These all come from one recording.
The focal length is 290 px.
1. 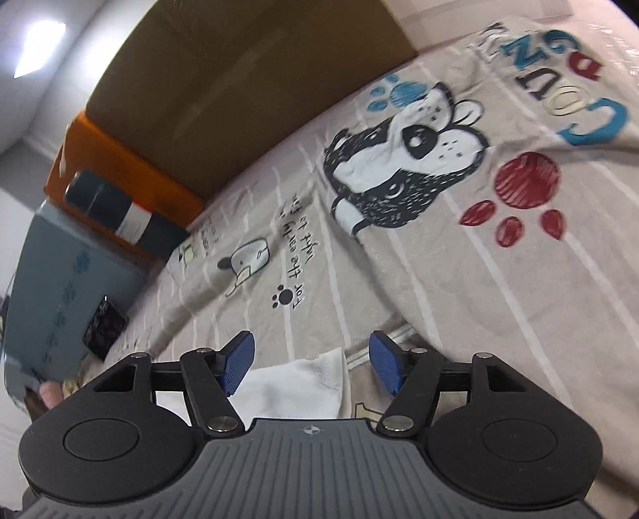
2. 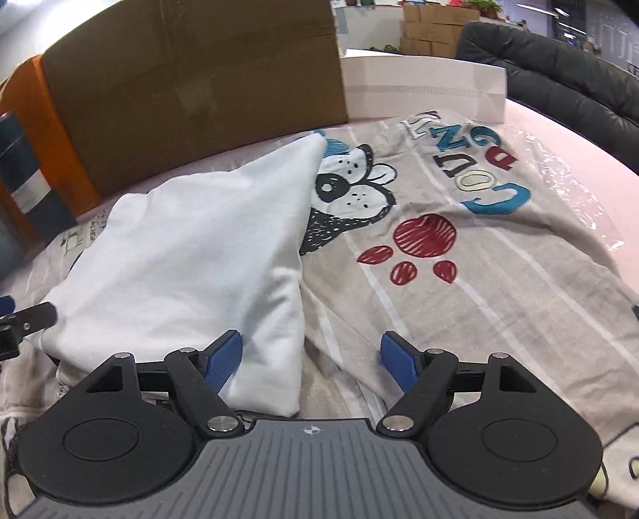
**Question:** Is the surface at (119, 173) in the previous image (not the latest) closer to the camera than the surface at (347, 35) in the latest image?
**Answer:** Yes

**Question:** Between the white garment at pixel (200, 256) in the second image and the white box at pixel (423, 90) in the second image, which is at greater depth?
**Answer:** The white box

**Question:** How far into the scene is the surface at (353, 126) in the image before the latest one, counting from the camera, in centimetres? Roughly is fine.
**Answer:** 28 cm

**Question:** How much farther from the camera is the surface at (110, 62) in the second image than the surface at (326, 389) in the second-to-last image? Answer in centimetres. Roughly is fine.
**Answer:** 9 cm

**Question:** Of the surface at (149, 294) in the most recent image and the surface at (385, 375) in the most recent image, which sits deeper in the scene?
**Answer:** The surface at (149, 294) in the most recent image

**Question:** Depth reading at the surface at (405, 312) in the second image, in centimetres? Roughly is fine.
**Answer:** 16 cm

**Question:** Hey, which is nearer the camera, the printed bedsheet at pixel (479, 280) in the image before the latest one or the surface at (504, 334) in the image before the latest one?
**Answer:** The surface at (504, 334) in the image before the latest one

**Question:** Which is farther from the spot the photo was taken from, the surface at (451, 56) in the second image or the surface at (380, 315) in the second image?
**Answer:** The surface at (451, 56) in the second image

